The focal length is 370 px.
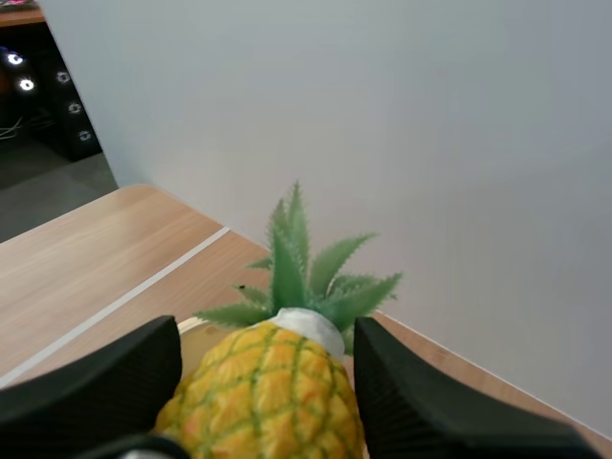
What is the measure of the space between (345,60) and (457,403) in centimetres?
29.0

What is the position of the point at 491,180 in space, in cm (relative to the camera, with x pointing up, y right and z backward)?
(4.0, 13.9, -27.9)

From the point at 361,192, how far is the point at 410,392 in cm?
30.6

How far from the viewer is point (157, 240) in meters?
0.53

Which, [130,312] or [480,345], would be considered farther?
[130,312]

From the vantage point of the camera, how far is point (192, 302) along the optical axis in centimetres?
44.9

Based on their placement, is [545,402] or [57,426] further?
[545,402]

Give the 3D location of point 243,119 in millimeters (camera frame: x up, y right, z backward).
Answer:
(128, -73, -415)

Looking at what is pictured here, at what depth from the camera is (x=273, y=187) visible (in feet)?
1.47

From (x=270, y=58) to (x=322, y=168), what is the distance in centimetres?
11.6

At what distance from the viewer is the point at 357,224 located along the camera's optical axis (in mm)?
393

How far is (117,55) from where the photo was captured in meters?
0.50

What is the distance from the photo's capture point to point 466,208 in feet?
1.00

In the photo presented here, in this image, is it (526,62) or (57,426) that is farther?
(526,62)

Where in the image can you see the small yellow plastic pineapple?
(272,387)

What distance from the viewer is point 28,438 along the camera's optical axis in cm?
6.0

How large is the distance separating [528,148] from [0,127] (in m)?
2.81

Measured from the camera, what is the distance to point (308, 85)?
336mm
